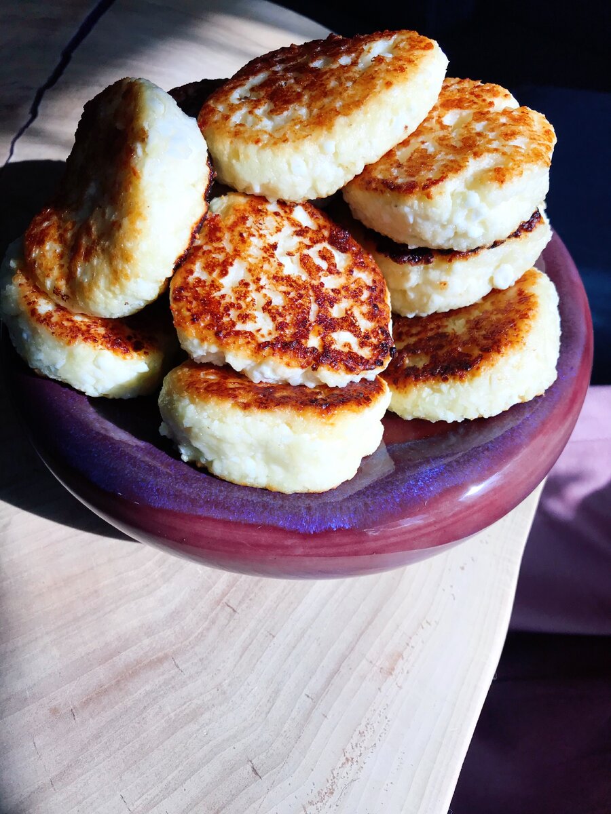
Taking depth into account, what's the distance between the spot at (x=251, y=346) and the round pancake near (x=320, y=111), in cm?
About 6.9 cm, straight-line.
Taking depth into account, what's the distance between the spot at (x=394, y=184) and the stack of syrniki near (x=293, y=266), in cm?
About 3.6 cm, straight-line.
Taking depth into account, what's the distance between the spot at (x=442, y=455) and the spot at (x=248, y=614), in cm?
About 7.8 cm, straight-line.
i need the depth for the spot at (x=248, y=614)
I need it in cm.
The depth is 33.1 cm.
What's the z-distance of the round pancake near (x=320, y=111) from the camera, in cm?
Maybe 30.6 cm.
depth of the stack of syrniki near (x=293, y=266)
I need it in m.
The stack of syrniki near (x=293, y=266) sits about 0.312 m away.
